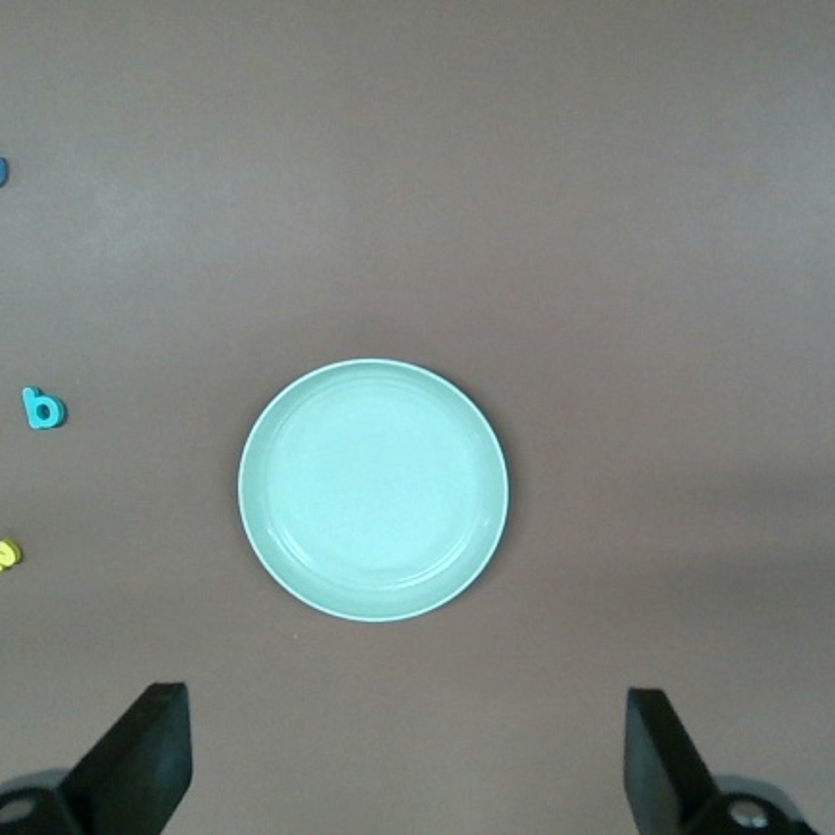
find the forward offset of the blue plate at (x=371, y=478) from the fingertips along the gripper's pointing direction
(A) 3.452 metres (B) 1.686 metres (C) 0.402 metres (D) 0.824 metres
C
Which side of the fingers is the blue plate at (x=371, y=478) on, and how far over?
(A) left: 0.055 metres (B) right: 0.055 metres
A
